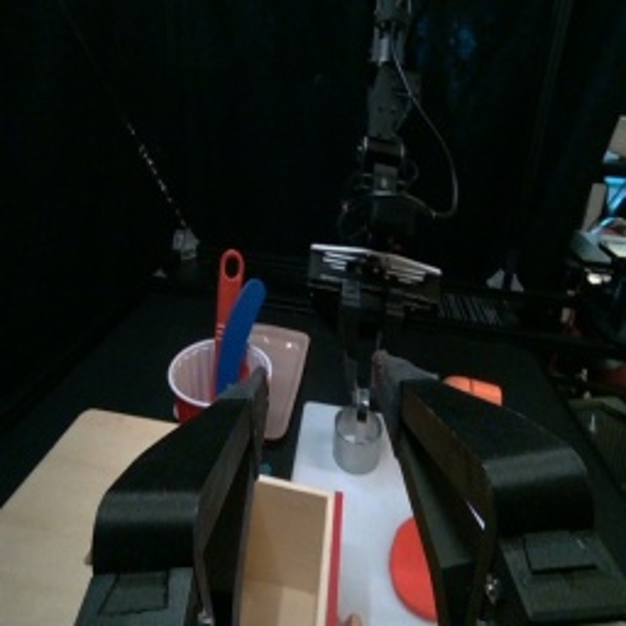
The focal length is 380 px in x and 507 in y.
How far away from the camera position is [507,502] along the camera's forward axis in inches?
2.43

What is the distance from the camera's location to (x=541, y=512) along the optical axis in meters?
0.06

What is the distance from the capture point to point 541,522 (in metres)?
0.06

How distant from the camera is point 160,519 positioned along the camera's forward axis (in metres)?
0.06

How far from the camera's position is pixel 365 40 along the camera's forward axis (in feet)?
2.78

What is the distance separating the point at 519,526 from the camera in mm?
62

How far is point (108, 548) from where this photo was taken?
0.06m

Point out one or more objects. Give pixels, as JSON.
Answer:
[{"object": "red toy knife", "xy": [226, 284]}]
